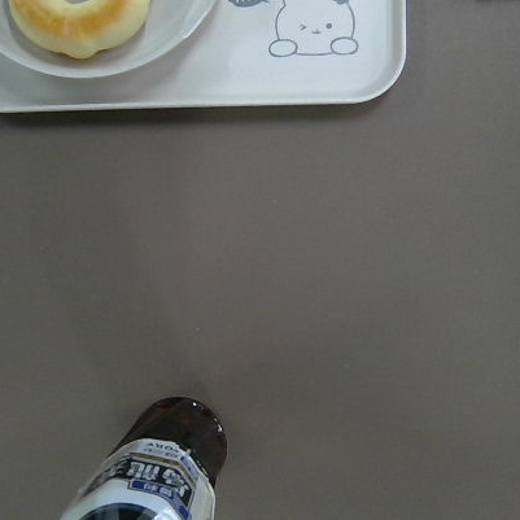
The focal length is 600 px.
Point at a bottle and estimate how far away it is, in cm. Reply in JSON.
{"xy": [143, 514], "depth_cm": 23.9}
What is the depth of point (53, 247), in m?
0.418
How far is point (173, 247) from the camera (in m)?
0.411
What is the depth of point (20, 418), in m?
0.417
